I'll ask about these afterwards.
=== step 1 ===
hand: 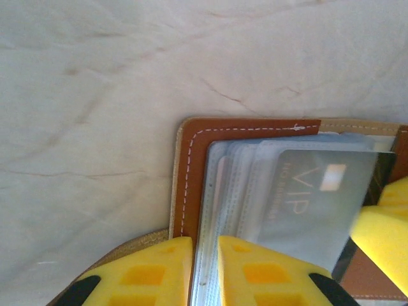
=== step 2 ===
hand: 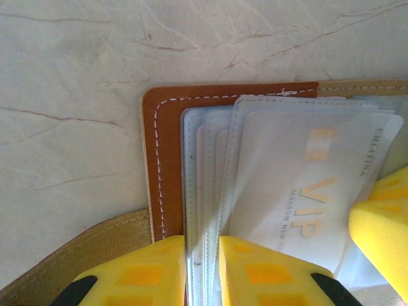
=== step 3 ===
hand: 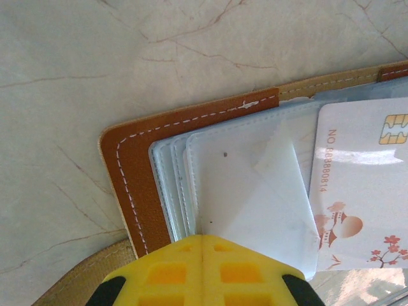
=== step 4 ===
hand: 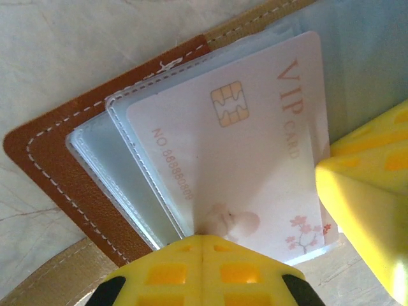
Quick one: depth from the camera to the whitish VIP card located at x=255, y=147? About 7.5 centimeters.
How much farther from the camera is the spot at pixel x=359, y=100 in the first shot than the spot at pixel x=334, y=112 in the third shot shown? 2.2 centimeters.
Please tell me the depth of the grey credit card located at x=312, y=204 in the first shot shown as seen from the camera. About 9.7 centimeters.
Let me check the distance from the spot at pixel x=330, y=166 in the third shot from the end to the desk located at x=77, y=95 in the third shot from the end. About 8.2 centimeters.
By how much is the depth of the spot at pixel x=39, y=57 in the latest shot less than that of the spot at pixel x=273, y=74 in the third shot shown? 2.2 centimeters.
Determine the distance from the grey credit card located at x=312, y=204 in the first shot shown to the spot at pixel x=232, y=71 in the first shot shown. About 5.9 centimeters.
